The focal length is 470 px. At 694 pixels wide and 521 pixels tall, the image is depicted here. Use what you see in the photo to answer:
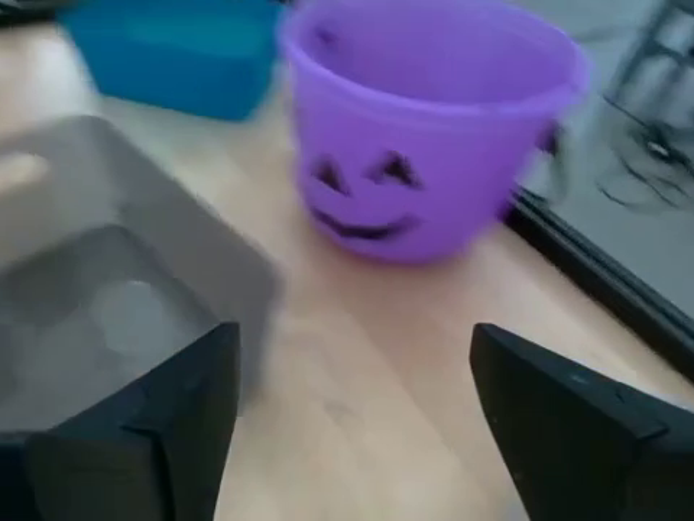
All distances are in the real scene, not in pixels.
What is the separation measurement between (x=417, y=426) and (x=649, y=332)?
172mm

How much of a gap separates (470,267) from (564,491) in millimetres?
273

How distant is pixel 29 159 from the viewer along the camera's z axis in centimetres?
28.5

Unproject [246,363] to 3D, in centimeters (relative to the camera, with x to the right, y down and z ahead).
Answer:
(-5.8, 5.9, 26.4)

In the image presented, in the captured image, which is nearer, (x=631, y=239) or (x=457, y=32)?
(x=457, y=32)

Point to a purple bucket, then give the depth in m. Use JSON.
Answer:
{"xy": [430, 123], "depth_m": 0.222}

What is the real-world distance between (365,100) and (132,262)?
190mm

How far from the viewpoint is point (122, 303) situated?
28.2 centimetres

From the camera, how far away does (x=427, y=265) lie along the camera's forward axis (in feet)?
1.109

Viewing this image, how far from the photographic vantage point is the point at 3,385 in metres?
0.238

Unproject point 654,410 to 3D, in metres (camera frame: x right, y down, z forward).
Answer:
(0.043, 0.021, 0.067)

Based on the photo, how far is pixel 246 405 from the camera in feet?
0.820

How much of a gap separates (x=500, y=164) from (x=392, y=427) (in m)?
0.152

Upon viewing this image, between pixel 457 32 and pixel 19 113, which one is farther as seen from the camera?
pixel 19 113

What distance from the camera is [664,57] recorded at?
2499 mm

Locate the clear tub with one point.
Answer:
(39, 275)

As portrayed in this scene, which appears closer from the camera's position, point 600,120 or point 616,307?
point 616,307

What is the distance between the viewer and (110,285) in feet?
0.949

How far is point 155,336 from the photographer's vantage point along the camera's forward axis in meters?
0.270
